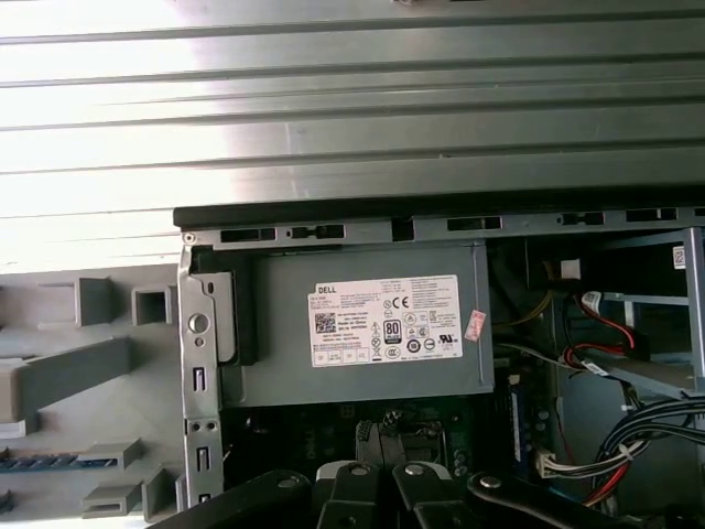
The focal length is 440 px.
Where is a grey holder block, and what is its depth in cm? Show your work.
Position in the image: (91, 292)
Edge pixels: (74, 281), (76, 328)
Apparent size = √((76 − 74)² + (328 − 281)²) = 47 px
Physical size ≈ 3.5 cm
Distance = focal length × physical size / apparent size = 440 × 3.5 / 47 = 32.8 cm
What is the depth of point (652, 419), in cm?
30.9
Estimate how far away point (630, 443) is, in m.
0.31
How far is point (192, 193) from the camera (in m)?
0.38
